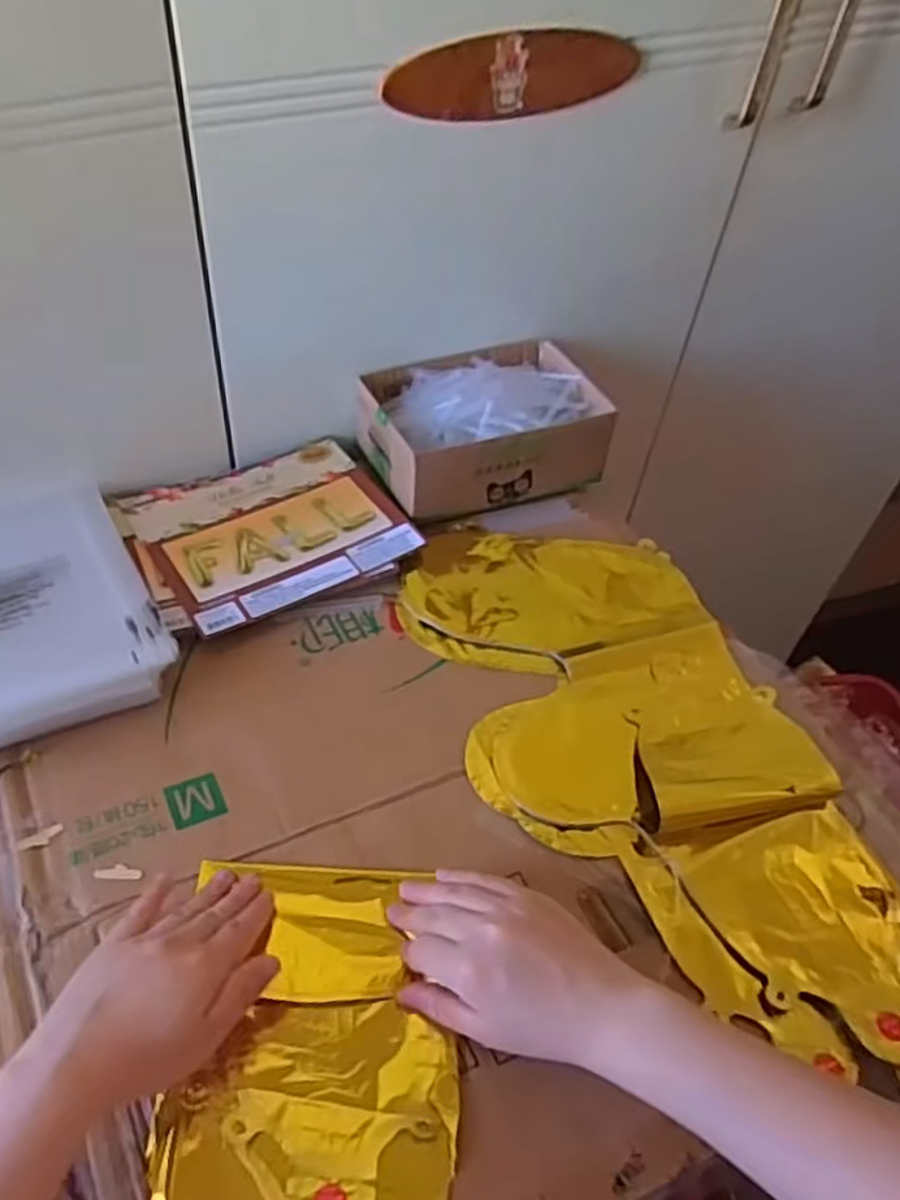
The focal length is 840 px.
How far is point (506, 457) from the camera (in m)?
0.672
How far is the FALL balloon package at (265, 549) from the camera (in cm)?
66.8
